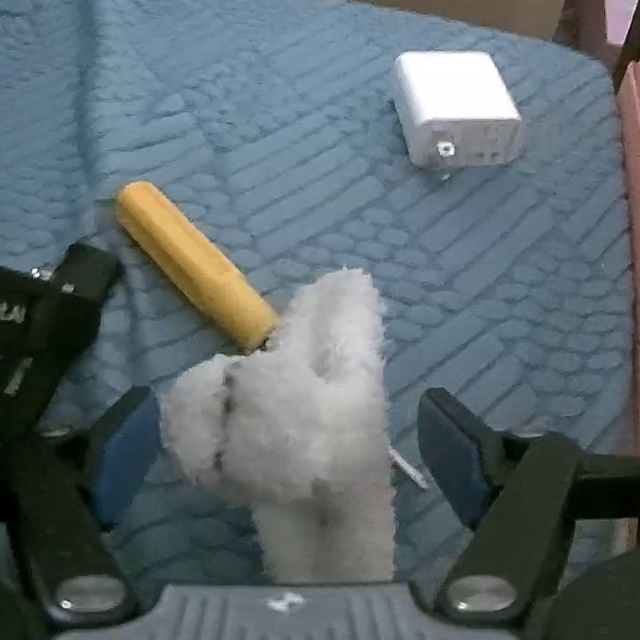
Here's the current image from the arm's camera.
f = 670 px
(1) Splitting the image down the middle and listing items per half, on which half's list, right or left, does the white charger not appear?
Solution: Left.
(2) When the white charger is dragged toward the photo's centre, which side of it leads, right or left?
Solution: Left.
